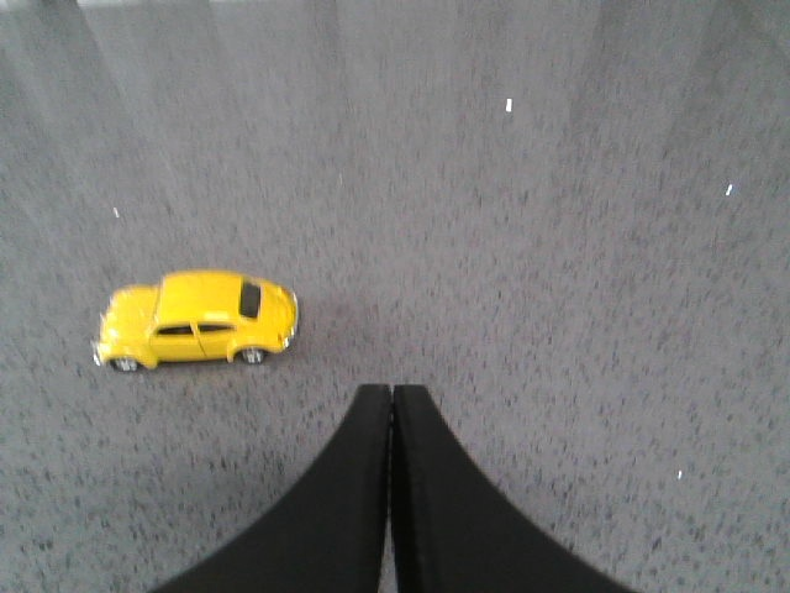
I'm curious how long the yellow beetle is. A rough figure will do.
11 cm
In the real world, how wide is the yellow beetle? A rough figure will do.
5 cm
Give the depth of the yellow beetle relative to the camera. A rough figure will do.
32 cm
